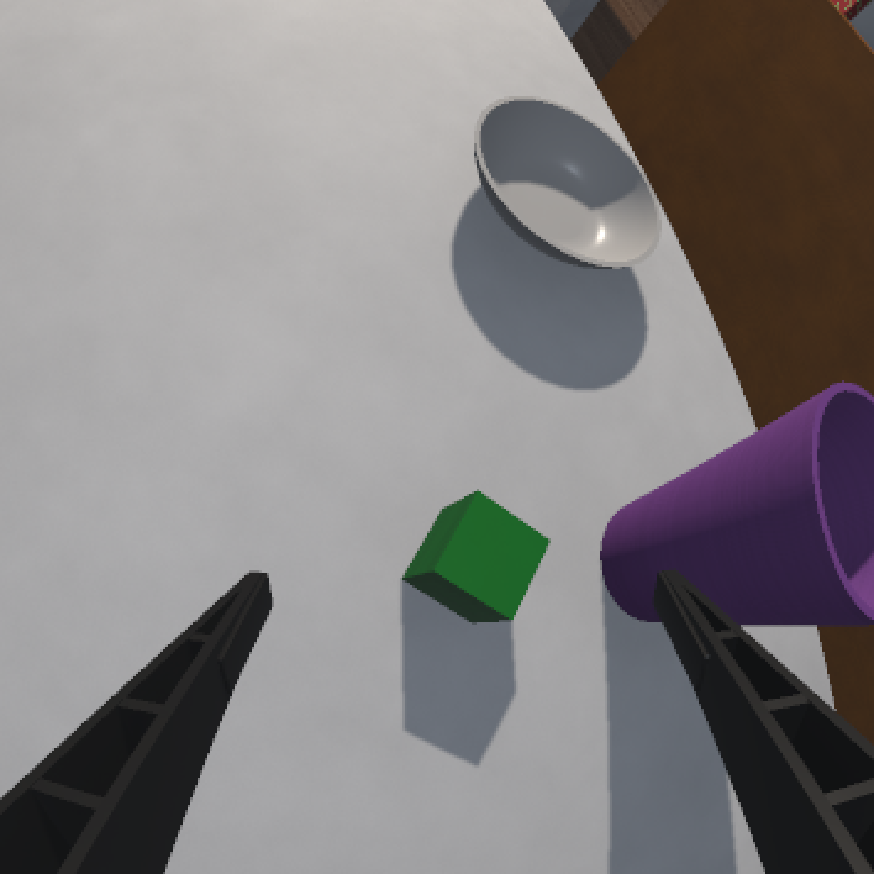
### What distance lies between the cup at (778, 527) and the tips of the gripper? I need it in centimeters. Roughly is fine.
about 9cm

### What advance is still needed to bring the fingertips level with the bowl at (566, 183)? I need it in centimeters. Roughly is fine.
about 22cm

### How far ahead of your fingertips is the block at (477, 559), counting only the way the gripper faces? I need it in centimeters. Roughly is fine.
about 5cm

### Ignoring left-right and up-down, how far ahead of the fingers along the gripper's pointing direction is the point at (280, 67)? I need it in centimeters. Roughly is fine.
about 19cm

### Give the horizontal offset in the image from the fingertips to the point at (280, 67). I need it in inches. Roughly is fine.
4in to the left

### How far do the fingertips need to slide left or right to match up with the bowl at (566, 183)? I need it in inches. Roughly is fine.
2in to the right

